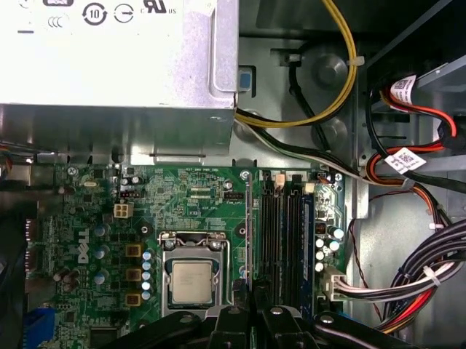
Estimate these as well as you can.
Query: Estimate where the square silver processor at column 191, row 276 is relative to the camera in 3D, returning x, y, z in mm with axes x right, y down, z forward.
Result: -30, 74, 217
